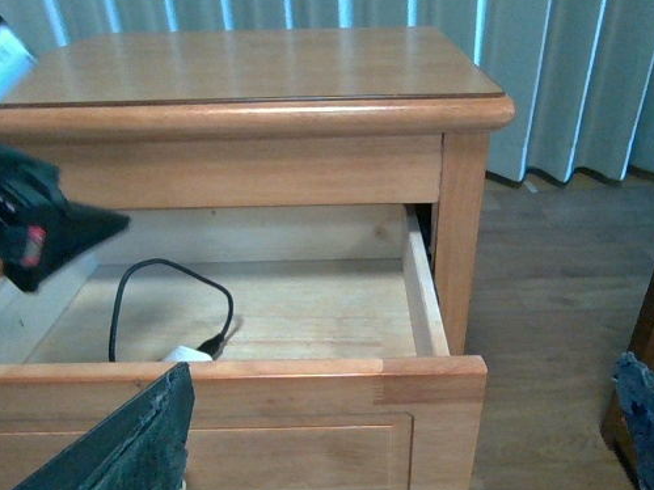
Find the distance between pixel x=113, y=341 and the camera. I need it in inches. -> 18.2 in
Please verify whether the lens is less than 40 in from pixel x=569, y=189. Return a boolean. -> False
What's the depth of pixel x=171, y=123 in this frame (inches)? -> 15.9 in
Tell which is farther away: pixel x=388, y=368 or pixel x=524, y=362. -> Pixel x=524, y=362
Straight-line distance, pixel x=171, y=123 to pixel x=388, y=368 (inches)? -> 9.9 in
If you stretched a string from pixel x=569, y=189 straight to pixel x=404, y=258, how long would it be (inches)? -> 45.6 in
